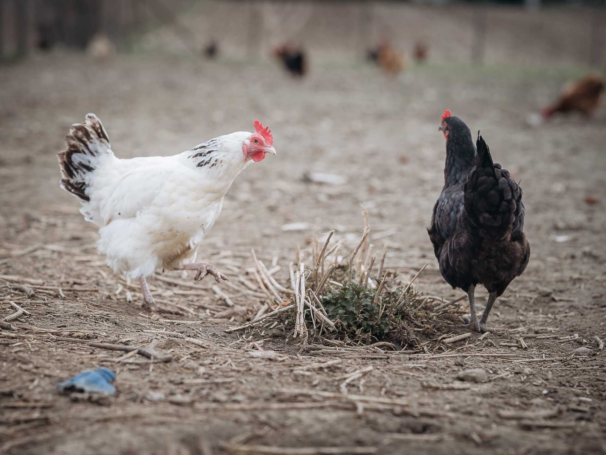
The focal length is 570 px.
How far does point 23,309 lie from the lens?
3.21 meters

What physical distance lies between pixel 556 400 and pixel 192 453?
5.31 ft

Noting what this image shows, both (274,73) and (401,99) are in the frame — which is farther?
(274,73)

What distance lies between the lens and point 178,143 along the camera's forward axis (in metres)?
8.03

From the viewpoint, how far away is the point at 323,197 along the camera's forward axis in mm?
6214

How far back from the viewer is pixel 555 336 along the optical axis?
3.41m

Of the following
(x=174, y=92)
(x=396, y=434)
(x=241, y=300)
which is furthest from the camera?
(x=174, y=92)

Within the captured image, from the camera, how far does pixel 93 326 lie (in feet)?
10.3

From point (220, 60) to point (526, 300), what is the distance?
15529 mm

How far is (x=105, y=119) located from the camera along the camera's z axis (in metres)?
9.32

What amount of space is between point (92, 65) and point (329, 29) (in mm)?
12188

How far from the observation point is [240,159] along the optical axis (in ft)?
11.7

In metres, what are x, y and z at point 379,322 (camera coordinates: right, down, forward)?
(0.44, 0.55, 3.27)

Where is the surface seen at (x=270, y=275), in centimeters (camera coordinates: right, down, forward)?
(-23, 33, 395)

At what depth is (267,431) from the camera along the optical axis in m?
2.18

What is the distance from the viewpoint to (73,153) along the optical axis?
390 cm

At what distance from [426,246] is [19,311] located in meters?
3.23

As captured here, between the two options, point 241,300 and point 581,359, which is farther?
point 241,300

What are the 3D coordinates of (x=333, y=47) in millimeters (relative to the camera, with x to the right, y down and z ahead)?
(1214, -7182, 22716)

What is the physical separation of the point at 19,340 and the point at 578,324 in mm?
3232

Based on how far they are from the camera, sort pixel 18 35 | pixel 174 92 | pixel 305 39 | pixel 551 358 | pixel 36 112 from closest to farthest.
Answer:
1. pixel 551 358
2. pixel 36 112
3. pixel 174 92
4. pixel 18 35
5. pixel 305 39

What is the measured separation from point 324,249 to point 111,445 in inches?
65.5
